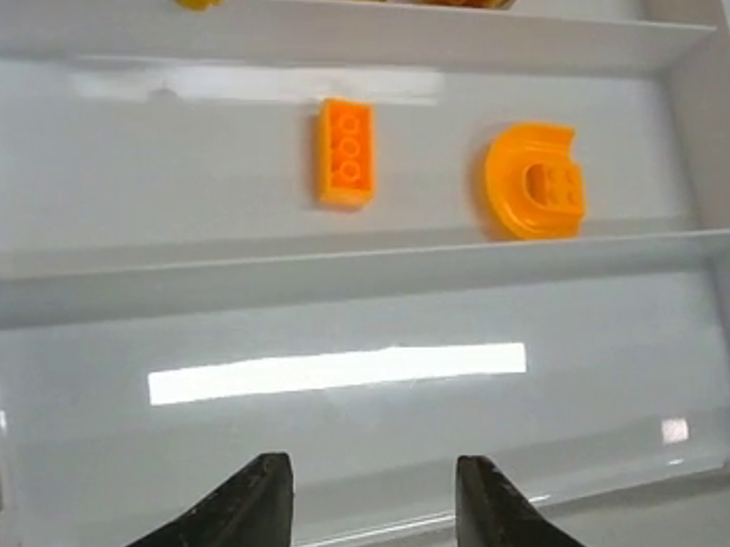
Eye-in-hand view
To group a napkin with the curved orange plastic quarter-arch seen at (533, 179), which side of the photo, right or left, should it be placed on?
right
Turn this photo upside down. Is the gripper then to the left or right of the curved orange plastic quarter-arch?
right
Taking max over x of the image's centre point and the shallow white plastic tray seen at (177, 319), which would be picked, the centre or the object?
the centre
